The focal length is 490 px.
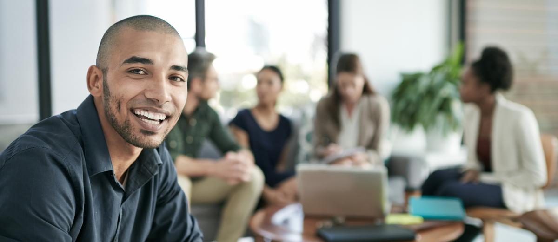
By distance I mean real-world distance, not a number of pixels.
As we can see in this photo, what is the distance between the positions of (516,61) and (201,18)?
9.80 feet

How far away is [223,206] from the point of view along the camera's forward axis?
8.93ft

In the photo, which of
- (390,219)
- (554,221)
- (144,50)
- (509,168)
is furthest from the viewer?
(509,168)

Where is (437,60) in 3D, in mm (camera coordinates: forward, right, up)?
(4723, 1532, 583)

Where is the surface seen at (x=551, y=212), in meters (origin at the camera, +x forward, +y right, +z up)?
(1.70, 0.95, -0.32)

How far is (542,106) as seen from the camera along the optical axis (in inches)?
183

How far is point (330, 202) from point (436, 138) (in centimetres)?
226

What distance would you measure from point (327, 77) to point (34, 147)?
369 cm

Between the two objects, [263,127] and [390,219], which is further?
[263,127]

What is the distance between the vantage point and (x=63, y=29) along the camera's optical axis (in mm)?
2840

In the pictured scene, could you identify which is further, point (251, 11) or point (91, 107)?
point (251, 11)

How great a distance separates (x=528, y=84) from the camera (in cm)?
464

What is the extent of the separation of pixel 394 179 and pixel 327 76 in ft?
4.93

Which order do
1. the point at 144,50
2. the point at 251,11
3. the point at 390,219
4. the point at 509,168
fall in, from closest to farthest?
the point at 144,50 < the point at 390,219 < the point at 509,168 < the point at 251,11

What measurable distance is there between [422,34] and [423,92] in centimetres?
84

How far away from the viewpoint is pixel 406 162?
322 cm

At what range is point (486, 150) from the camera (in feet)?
8.80

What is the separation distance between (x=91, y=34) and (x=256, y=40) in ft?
5.67

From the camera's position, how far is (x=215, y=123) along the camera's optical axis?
284 cm

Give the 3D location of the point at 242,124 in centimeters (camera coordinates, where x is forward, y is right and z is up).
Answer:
(312, -23, -2)

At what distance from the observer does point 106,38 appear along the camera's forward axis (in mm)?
946

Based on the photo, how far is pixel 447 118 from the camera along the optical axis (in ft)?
13.1

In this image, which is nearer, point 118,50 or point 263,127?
point 118,50
